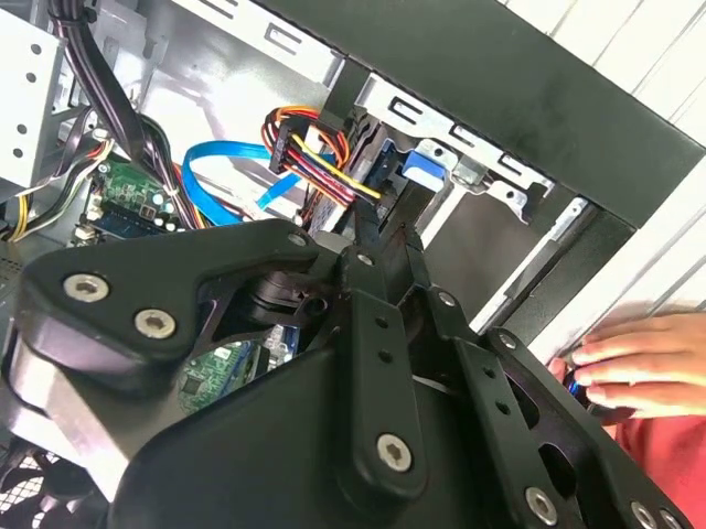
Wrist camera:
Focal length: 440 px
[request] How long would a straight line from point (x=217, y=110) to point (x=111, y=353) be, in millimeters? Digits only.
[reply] 288
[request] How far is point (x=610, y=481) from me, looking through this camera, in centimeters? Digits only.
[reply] 8.1
